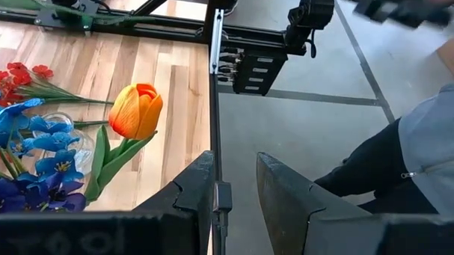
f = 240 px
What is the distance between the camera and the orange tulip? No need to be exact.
Approx. 164 mm.

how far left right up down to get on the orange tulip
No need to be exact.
Left: 65 mm, up: 7 mm.

